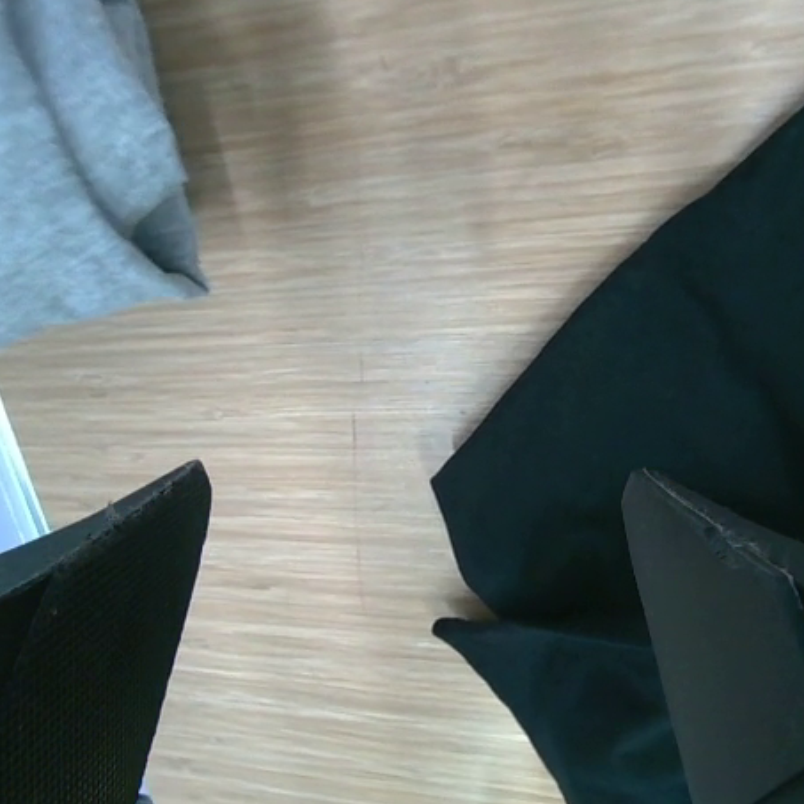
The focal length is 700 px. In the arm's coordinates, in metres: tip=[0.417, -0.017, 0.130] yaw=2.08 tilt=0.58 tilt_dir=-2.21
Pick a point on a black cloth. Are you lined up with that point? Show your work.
Black cloth: pixel (794, 352)
Spot straight below the gripper: (508, 344)
Error right in the image ≈ 0.093 m
Error up in the image ≈ 0.007 m
Image right, in the arm's axes = (cos(yaw), sin(yaw)) = (cos(2.08), sin(2.08)) = (-0.487, 0.873)
Image up, in the arm's axes = (-sin(yaw), cos(yaw)) = (-0.873, -0.487)
Move = error right * image right + error up * image up = 0.093 * (-0.487, 0.873) + 0.007 * (-0.873, -0.487) = (-0.051, 0.078) m
Target = tip + move = (0.417, -0.017) + (-0.051, 0.078) = (0.366, 0.061) m
Length of the move = sqrt((-0.051)^2 + 0.078^2) = 0.093 m
Lined up (within 0.02 m)? 0.093 >= 0.02, so no
